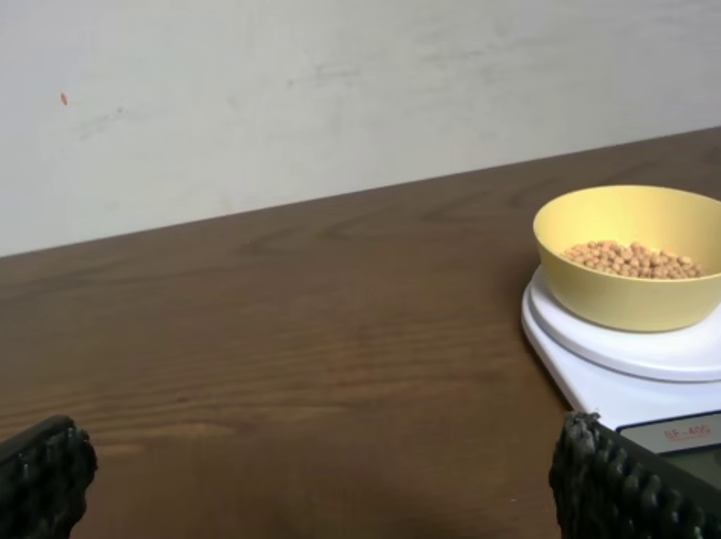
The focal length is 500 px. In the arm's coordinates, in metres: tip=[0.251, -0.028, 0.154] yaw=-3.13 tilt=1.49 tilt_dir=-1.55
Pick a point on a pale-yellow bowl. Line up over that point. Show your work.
Pale-yellow bowl: at (677, 221)
Where the gripper would land: below the picture
Offset right in the picture ≈ 0.223 m
Offset up in the picture ≈ 0.232 m
Picture right, in the arm's axes = (cos(yaw), sin(yaw)) = (cos(-3.13), sin(-3.13)) = (-1.000, -0.012)
Picture up, in the arm's axes = (-sin(yaw), cos(yaw)) = (0.012, -1.000)
Move = offset right × picture right + offset up × picture up = 0.223 × (-1.000, -0.012) + 0.232 × (0.012, -1.000) = (-0.220, -0.235) m
Goal = tip + move = (0.251, -0.028) + (-0.220, -0.235) = (0.031, -0.263) m
Distance to move = √((-0.220)² + (-0.235)²) = 0.322 m
Lined up to begin with (within 0.02 m)? 0.322 ≥ 0.02, so no
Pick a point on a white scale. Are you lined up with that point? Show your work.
White scale: at (697, 389)
Where the gripper would land: below the picture
Offset right in the picture ≈ 0.181 m
Offset up in the picture ≈ 0.128 m
Picture right, in the arm's axes = (cos(yaw), sin(yaw)) = (cos(-3.13), sin(-3.13)) = (-1.000, -0.012)
Picture up, in the arm's axes = (-sin(yaw), cos(yaw)) = (0.012, -1.000)
Move = offset right × picture right + offset up × picture up = 0.181 × (-1.000, -0.012) + 0.128 × (0.012, -1.000) = (-0.179, -0.130) m
Goal = tip + move = (0.251, -0.028) + (-0.179, -0.130) = (0.072, -0.158) m
Distance to move = √((-0.179)² + (-0.130)²) = 0.221 m
Lined up (within 0.02 m)? 0.221 ≥ 0.02, so no
